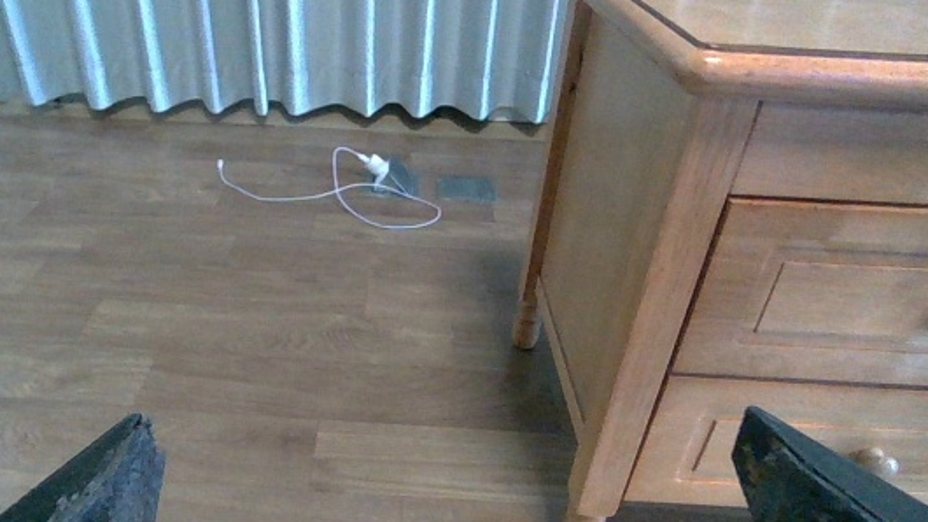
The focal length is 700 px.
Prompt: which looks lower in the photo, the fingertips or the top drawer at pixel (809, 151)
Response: the fingertips

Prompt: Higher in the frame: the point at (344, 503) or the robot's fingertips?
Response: the robot's fingertips

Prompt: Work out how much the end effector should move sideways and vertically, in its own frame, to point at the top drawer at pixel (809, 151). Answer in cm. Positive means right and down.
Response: 26.1, 6.6

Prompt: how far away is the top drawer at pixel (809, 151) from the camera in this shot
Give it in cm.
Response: 42.7

